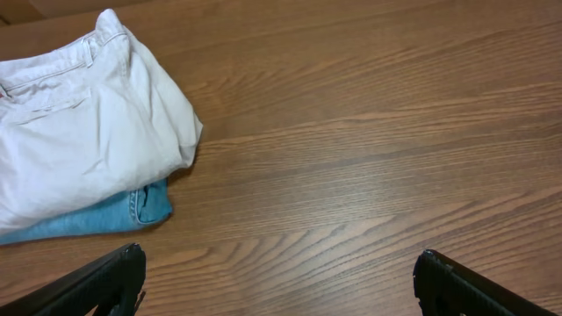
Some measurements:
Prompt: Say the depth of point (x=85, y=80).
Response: 407mm

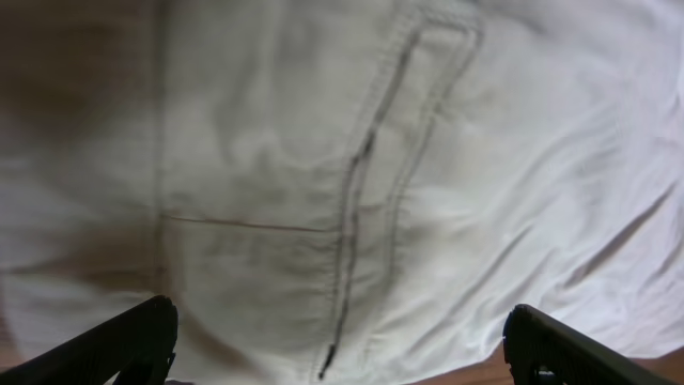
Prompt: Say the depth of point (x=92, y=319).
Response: 147mm

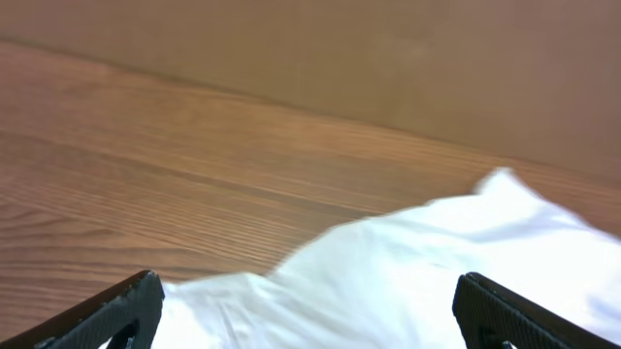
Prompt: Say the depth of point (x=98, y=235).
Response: 323mm

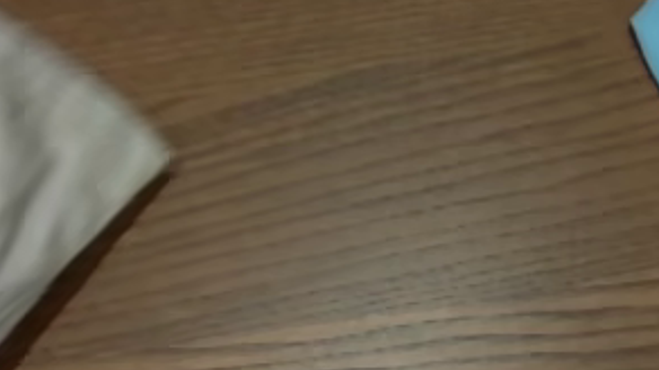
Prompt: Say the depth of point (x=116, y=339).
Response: 319mm

